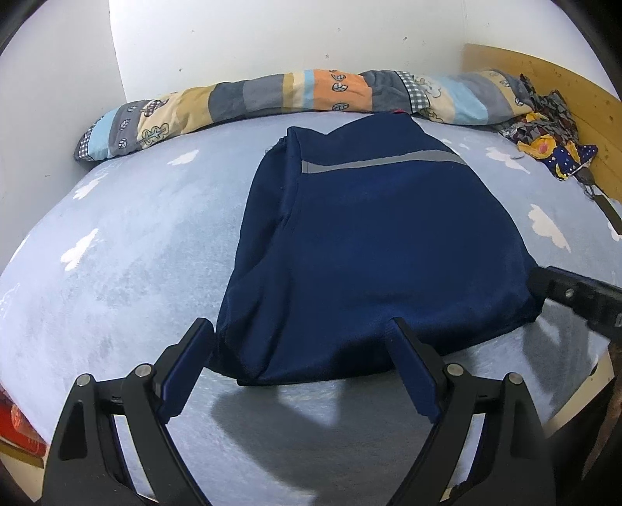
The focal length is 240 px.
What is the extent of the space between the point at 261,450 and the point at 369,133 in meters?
0.34

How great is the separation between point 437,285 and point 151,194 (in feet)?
1.35

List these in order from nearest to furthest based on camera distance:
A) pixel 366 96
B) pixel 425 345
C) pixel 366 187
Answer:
pixel 425 345 < pixel 366 187 < pixel 366 96

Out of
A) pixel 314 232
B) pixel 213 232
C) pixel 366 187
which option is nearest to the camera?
pixel 314 232

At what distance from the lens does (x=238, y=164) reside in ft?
1.20

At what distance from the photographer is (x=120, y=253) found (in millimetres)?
235

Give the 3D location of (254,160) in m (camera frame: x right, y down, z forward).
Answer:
(-0.076, -0.157, 0.370)

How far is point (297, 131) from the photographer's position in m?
0.28

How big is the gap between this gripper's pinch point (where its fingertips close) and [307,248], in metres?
0.05

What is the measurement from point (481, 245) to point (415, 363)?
124mm

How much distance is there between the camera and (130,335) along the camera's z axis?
0.16 metres

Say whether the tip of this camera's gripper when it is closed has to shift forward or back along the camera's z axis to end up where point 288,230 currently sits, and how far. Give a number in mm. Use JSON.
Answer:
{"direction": "forward", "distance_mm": 38}

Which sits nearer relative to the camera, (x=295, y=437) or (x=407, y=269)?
(x=295, y=437)

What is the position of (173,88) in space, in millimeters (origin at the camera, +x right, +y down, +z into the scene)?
(-636, -843, 865)

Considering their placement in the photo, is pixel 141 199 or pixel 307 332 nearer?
pixel 307 332

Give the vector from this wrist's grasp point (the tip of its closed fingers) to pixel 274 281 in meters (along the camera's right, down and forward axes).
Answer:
(-0.015, -0.020, 0.012)

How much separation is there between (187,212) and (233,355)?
21.9cm

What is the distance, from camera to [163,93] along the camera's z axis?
0.87 m

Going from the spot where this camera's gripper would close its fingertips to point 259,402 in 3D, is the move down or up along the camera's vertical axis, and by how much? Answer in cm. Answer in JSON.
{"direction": "down", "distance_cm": 5.3}

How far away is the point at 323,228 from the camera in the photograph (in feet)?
0.56

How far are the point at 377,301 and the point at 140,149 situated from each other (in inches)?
32.99

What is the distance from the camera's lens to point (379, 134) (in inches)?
10.66

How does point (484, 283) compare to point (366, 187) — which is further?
point (366, 187)

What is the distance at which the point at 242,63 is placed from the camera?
2.760 ft

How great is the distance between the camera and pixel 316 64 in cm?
88.0

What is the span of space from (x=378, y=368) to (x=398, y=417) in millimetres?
36

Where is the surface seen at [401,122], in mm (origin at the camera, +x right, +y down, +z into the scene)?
(149, -196, 292)
